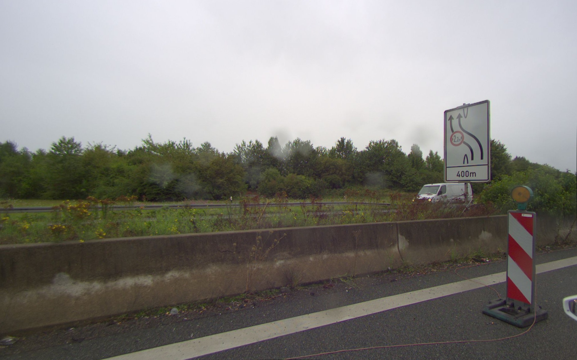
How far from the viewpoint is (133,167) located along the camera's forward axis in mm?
33200

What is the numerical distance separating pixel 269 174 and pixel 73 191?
24642 mm

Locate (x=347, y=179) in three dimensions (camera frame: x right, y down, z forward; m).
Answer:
(12.24, -0.57, 64.11)

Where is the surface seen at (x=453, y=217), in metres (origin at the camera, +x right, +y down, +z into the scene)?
(3.42, 0.71, 6.20)

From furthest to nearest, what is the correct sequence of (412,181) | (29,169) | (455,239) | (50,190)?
(412,181)
(29,169)
(50,190)
(455,239)

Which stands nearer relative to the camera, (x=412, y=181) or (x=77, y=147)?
(x=77, y=147)

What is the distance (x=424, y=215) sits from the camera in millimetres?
6436

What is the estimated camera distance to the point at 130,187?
3235 cm

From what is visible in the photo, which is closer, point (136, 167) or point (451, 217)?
point (451, 217)

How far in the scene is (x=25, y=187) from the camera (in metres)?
36.1

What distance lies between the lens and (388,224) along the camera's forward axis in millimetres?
5350

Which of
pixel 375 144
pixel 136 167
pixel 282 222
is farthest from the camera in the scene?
pixel 375 144

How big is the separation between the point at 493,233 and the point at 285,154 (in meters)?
61.7

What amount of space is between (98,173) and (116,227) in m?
37.6

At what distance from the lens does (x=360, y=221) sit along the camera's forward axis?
515 cm

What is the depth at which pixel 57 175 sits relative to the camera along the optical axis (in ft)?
114

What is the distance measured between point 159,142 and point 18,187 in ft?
59.5

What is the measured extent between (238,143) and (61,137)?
3493 centimetres

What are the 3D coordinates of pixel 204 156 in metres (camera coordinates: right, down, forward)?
(-10.69, -3.04, 36.79)

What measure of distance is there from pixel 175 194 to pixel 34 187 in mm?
19428

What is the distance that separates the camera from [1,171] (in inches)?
1459

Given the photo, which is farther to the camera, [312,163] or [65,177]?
[312,163]

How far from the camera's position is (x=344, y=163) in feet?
216
